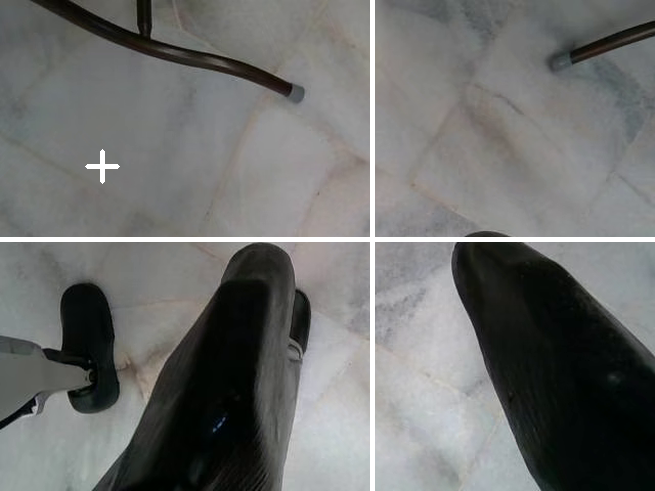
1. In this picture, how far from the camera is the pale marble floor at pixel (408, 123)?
Approximately 68.0 centimetres
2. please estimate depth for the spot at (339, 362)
Approximately 65.5 centimetres
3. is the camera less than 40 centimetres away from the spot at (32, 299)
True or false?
False
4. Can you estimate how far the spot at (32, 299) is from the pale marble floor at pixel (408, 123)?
Approximately 66.2 centimetres
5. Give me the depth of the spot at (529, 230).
Approximately 67.9 centimetres
